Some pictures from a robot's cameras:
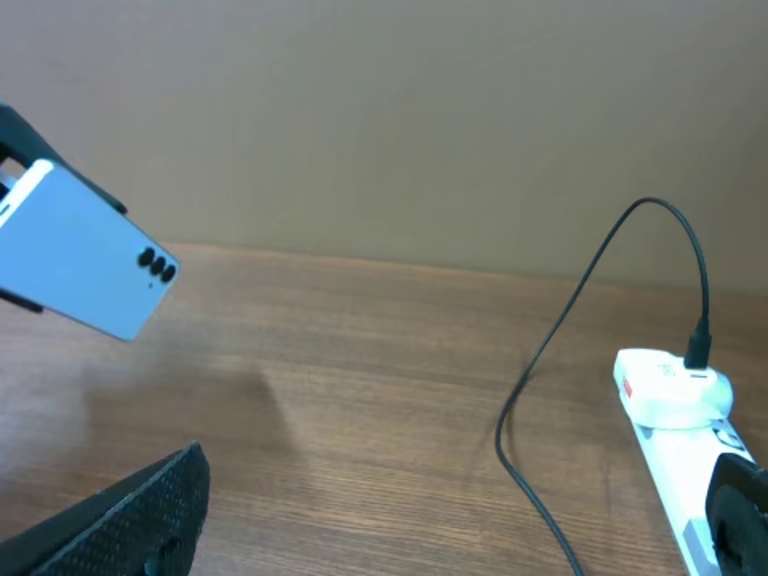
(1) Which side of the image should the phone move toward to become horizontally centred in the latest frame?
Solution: right
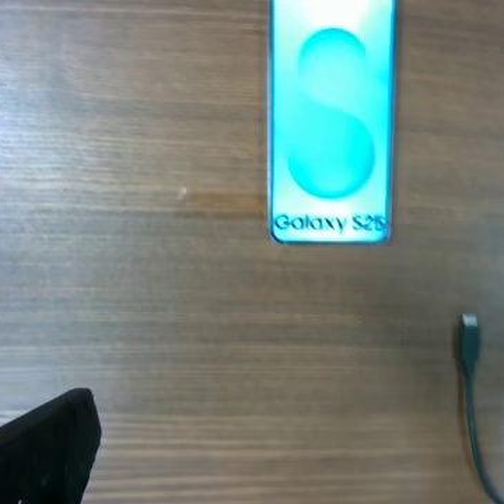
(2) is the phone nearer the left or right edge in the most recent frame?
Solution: right
